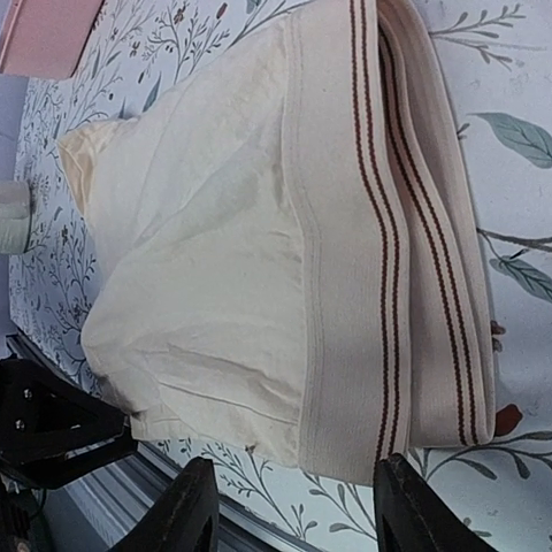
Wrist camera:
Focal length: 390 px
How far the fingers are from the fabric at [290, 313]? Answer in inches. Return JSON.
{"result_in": 2.1}
